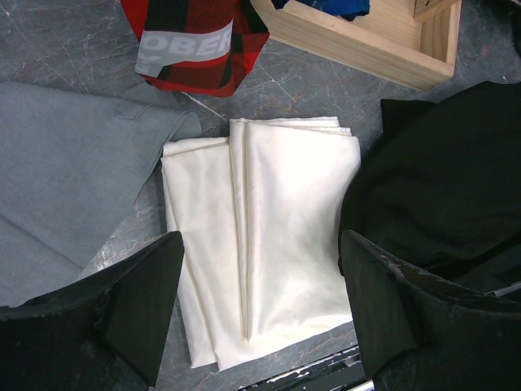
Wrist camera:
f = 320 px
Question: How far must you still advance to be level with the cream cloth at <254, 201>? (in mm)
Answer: 125 millimetres

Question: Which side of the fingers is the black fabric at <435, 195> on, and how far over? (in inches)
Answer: Right: 8.0 inches

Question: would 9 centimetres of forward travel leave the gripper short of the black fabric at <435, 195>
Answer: Yes

